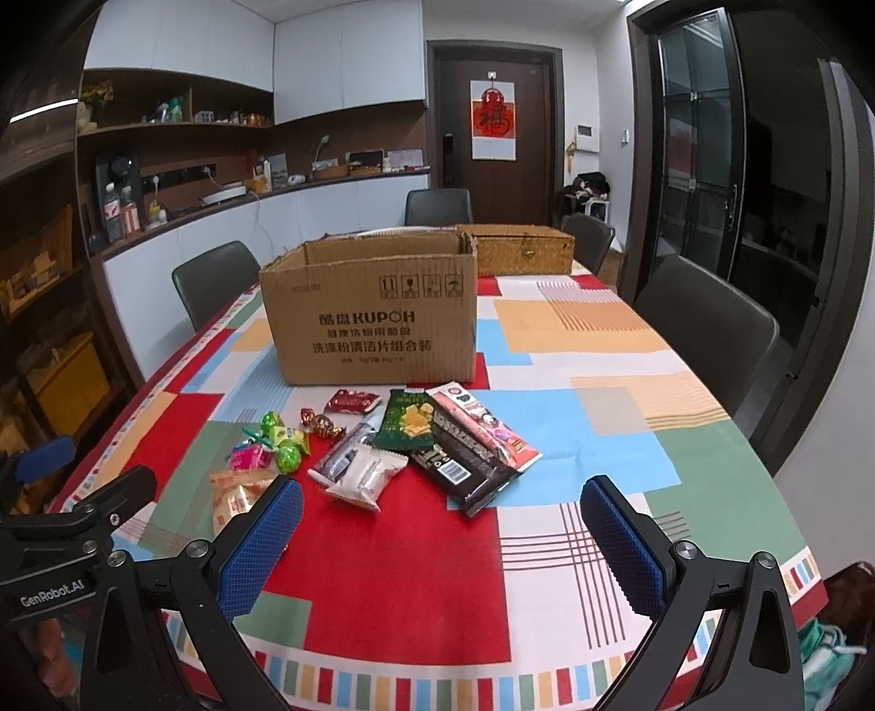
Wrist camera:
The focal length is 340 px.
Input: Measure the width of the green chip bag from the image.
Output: around 45 mm
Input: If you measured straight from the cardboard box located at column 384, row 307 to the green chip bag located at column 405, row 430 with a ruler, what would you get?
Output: around 125 mm
